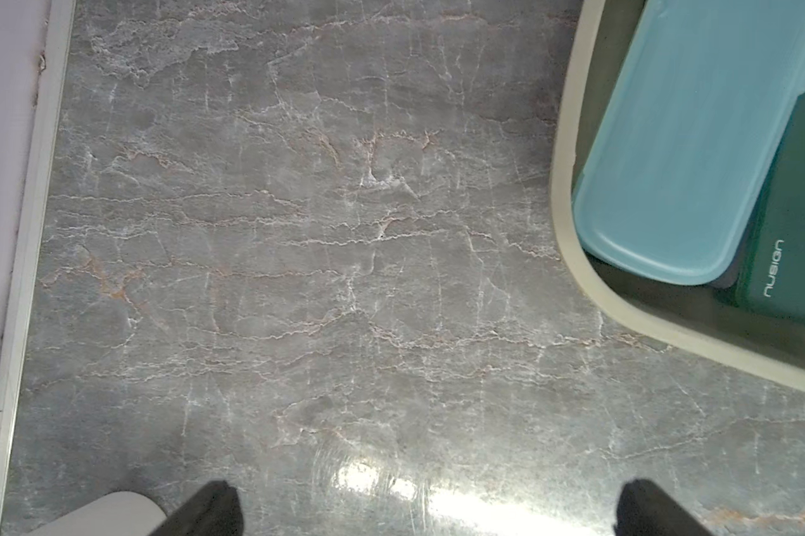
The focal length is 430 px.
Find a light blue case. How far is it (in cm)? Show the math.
Location: (729, 36)
Edge pixels: (634, 33), (797, 95)
Size in the image = sqrt((797 - 634)**2 + (95 - 33)**2) = 174 px
Actual size ~ 7.5 cm
Distance from the camera = focal length * actual size / size in the image = 430 * 7.5 / 174 = 18.5 cm
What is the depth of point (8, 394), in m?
0.291
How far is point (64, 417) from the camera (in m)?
0.284
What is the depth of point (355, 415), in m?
0.264
